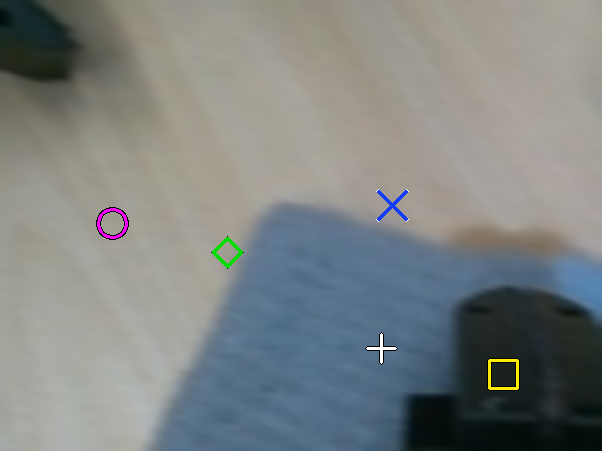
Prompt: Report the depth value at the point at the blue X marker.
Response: about 0.133 m

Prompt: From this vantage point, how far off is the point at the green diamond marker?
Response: about 0.137 m

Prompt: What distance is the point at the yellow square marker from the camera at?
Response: about 0.080 m

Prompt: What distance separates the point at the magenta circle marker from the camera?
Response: about 0.147 m

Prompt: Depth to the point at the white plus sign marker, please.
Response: about 0.121 m

